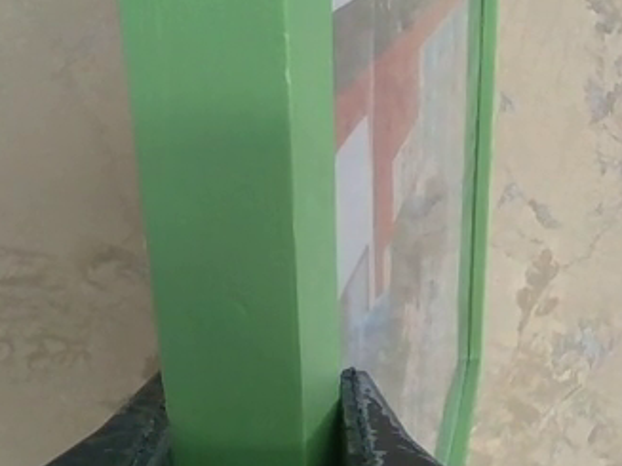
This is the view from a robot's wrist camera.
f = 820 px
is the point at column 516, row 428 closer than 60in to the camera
Yes
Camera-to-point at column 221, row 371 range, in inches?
4.2in
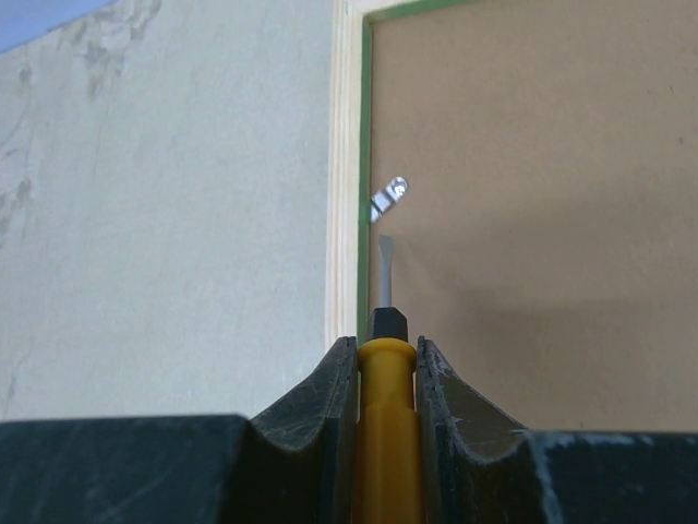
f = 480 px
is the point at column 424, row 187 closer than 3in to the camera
No
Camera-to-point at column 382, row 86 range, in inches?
8.3in
